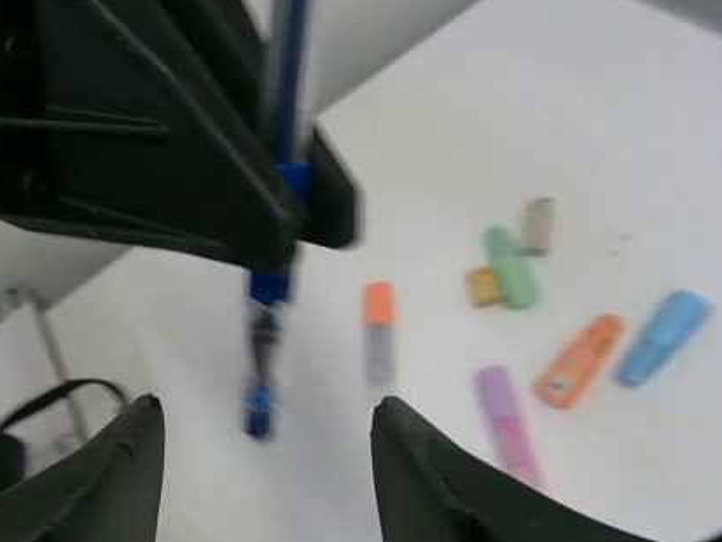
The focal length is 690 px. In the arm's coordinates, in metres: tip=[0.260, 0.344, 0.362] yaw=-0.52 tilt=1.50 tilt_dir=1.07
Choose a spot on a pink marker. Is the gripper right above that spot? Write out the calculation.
Pink marker: pixel (492, 380)
Going straight down, the gripper lands at: (275, 418)
Error right in the image ≈ 0.039 m
Error up in the image ≈ 0.197 m
Image right, in the arm's axes = (cos(yaw), sin(yaw)) = (cos(-0.52), sin(-0.52)) = (0.868, -0.497)
Image up, in the arm's axes = (-sin(yaw), cos(yaw)) = (0.497, 0.868)
Move = error right * image right + error up * image up = 0.039 * (0.868, -0.497) + 0.197 * (0.497, 0.868) = (0.132, 0.152) m
Target = tip + move = (0.260, 0.344) + (0.132, 0.152) = (0.392, 0.496) m
Length of the move = sqrt(0.132^2 + 0.152^2) = 0.201 m
Lined up (within 0.02 m)? 0.201 >= 0.02, so no
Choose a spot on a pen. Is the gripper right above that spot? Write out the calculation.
Pen: pixel (287, 79)
Going straight down, the gripper lands at: (275, 418)
Error right in the image ≈ 0.025 m
Error up in the image ≈ 0.037 m
Image right, in the arm's axes = (cos(yaw), sin(yaw)) = (cos(-0.52), sin(-0.52)) = (0.868, -0.497)
Image up, in the arm's axes = (-sin(yaw), cos(yaw)) = (0.497, 0.868)
Move = error right * image right + error up * image up = 0.025 * (0.868, -0.497) + 0.037 * (0.497, 0.868) = (0.040, 0.020) m
Target = tip + move = (0.260, 0.344) + (0.040, 0.020) = (0.300, 0.364) m
Length of the move = sqrt(0.040^2 + 0.020^2) = 0.045 m
Lined up (within 0.02 m)? 0.045 >= 0.02, so no
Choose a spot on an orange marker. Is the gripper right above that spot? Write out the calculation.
Orange marker: pixel (577, 364)
Going straight down, the gripper lands at: (275, 418)
Error right in the image ≈ 0.101 m
Error up in the image ≈ 0.194 m
Image right, in the arm's axes = (cos(yaw), sin(yaw)) = (cos(-0.52), sin(-0.52)) = (0.868, -0.497)
Image up, in the arm's axes = (-sin(yaw), cos(yaw)) = (0.497, 0.868)
Move = error right * image right + error up * image up = 0.101 * (0.868, -0.497) + 0.194 * (0.497, 0.868) = (0.184, 0.118) m
Target = tip + move = (0.260, 0.344) + (0.184, 0.118) = (0.444, 0.462) m
Length of the move = sqrt(0.184^2 + 0.118^2) = 0.219 m
Lined up (within 0.02 m)? 0.219 >= 0.02, so no
